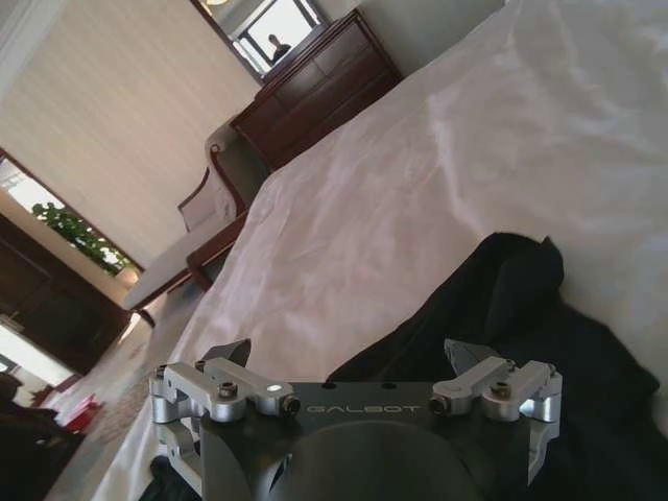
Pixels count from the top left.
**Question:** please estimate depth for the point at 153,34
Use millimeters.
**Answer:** Around 3133 millimeters.

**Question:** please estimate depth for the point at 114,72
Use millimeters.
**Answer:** Around 3313 millimeters.

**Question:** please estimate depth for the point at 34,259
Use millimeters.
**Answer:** Around 4326 millimeters.

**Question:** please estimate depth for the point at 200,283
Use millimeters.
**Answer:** Around 1829 millimeters.

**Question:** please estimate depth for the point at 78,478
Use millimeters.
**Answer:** Around 2424 millimeters.

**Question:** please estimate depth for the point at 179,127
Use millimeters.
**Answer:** Around 3514 millimeters.

